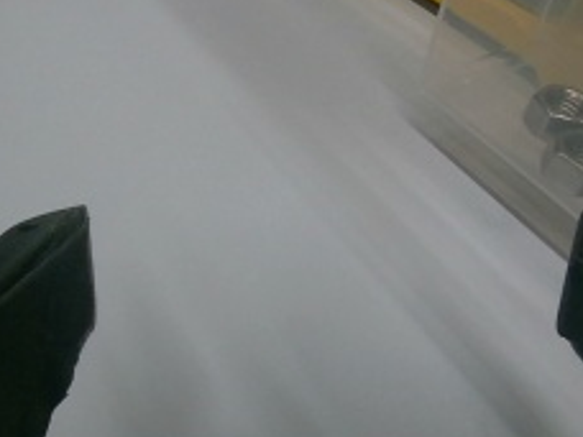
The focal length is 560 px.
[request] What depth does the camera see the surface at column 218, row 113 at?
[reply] Its depth is about 8.9in.
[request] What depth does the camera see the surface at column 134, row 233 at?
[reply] Its depth is about 7.0in.
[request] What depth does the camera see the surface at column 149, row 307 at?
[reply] Its depth is about 6.3in.
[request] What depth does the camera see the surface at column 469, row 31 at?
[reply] Its depth is about 7.3in.
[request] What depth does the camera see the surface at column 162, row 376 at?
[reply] Its depth is about 5.8in.
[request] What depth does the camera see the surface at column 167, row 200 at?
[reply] Its depth is about 7.5in.
